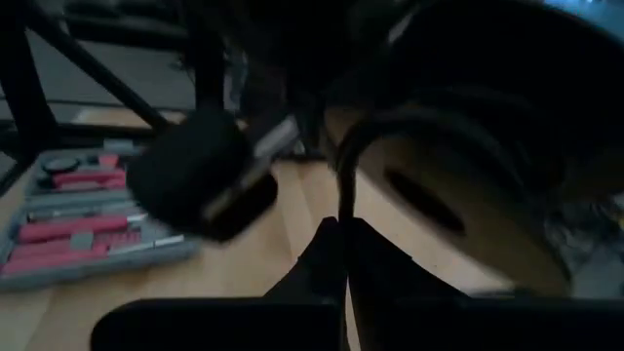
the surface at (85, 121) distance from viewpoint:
59.2 centimeters
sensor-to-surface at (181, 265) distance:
38.0 centimeters
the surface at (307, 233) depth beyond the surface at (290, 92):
35.3 centimeters
